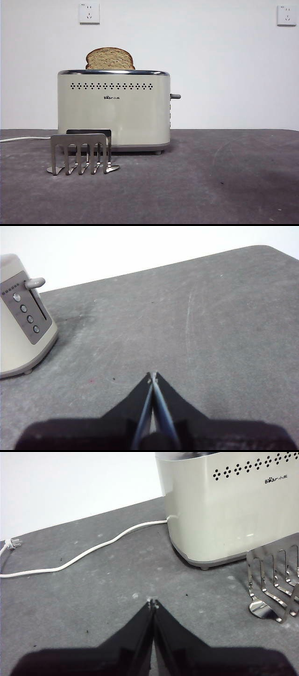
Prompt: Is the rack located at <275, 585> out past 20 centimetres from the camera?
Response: Yep

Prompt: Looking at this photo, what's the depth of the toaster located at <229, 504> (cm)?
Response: 27.6 centimetres

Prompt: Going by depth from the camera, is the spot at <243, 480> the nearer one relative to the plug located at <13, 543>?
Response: Yep

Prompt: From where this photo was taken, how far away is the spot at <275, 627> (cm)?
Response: 23.3 centimetres

